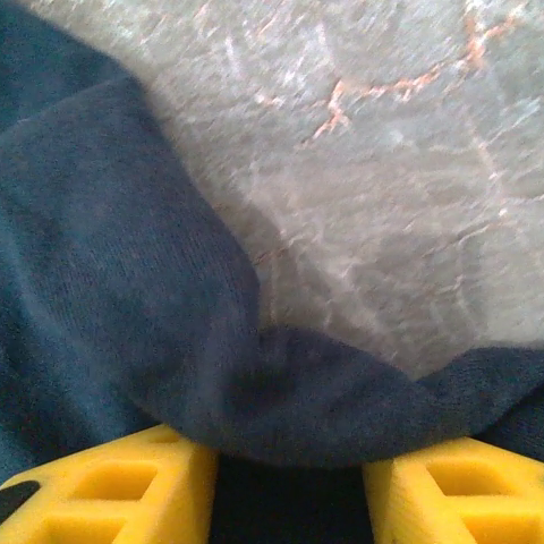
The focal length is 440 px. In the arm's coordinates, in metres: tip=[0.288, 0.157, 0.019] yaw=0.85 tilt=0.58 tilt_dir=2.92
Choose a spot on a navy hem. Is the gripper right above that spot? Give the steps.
Navy hem: pixel (69, 282)
Going straight down, the gripper lands at: (290, 434)
Offset right in the picture ~ -0.042 m
Offset up in the picture ~ 0.032 m
Picture right, in the arm's axes = (cos(yaw), sin(yaw)) = (cos(0.85), sin(0.85)) = (0.660, 0.751)
Picture up, in the arm's axes = (-sin(yaw), cos(yaw)) = (-0.751, 0.660)
Move = offset right * picture right + offset up * picture up = -0.042 * (0.660, 0.751) + 0.032 * (-0.751, 0.660) = (-0.052, -0.010) m
Goal = tip + move = (0.288, 0.157) + (-0.052, -0.010) = (0.236, 0.147) m
Length of the move = sqrt((-0.052)**2 + (-0.010)**2) = 0.053 m
Lined up (within 0.02 m)? 0.053 >= 0.02, so no
